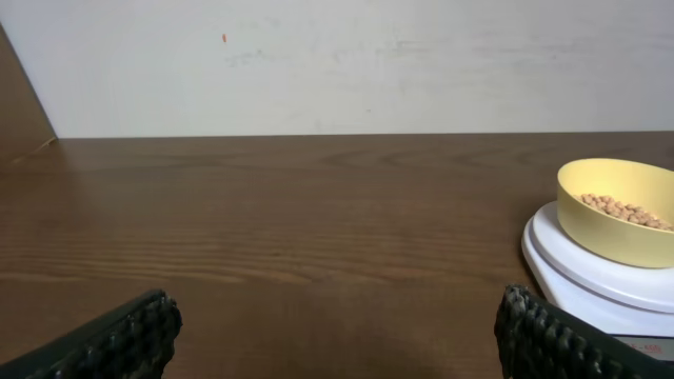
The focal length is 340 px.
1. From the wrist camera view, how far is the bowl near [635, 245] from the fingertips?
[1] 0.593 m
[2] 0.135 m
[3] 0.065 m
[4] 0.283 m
[4] 0.283 m
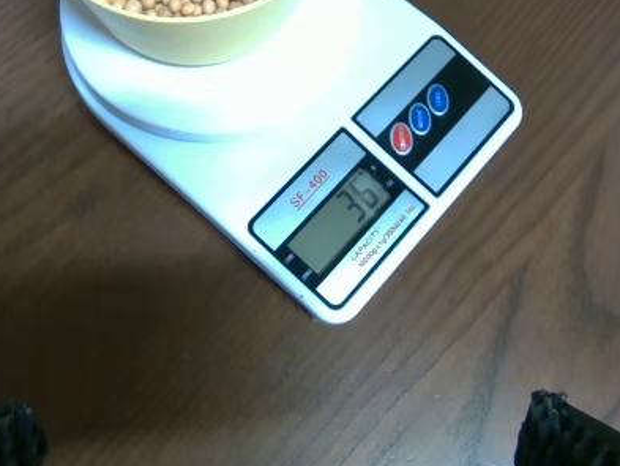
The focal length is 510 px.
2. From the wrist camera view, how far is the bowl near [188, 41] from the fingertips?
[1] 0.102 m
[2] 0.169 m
[2] 0.169 m
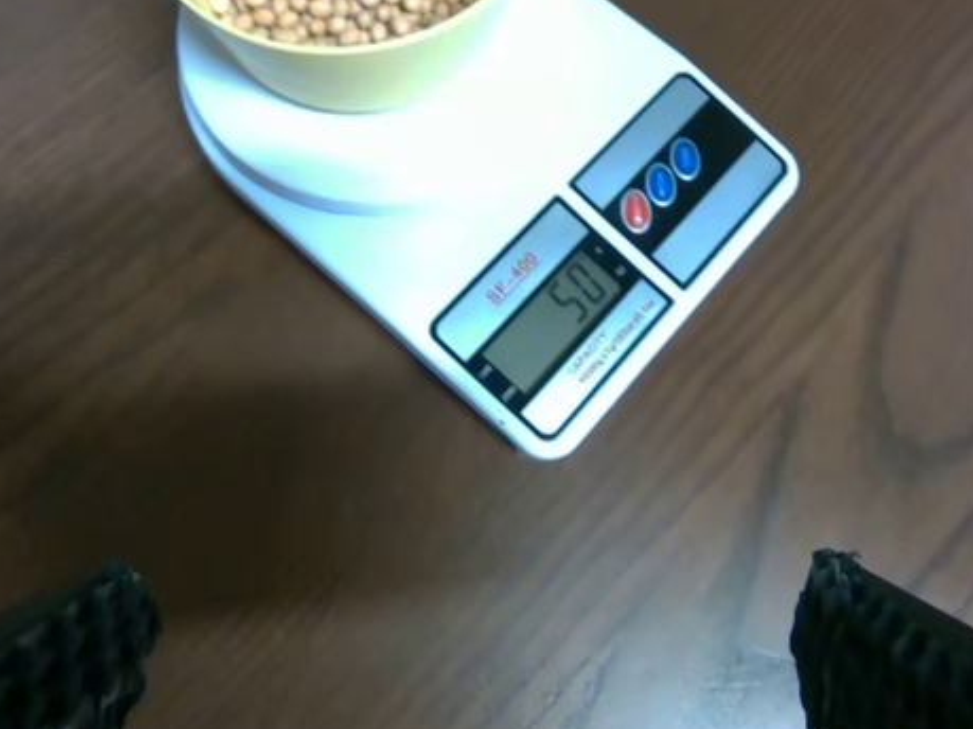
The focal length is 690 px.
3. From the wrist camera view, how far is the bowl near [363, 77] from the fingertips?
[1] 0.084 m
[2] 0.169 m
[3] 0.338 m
[2] 0.169 m
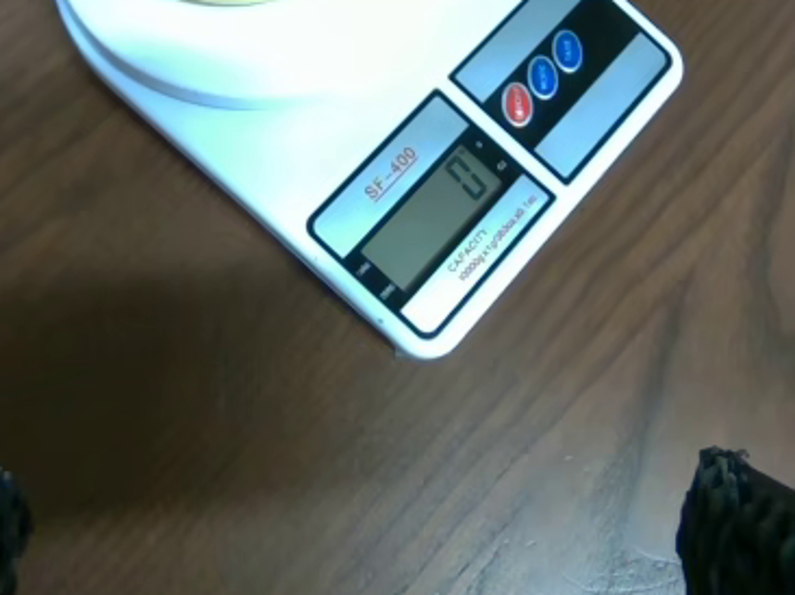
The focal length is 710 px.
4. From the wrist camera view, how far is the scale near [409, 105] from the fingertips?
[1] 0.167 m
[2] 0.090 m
[1] 0.167 m
